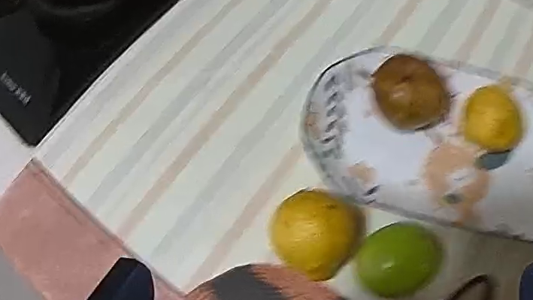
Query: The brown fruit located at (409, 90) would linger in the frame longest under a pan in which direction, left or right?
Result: right
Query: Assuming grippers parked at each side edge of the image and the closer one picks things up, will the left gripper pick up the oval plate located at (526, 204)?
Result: no
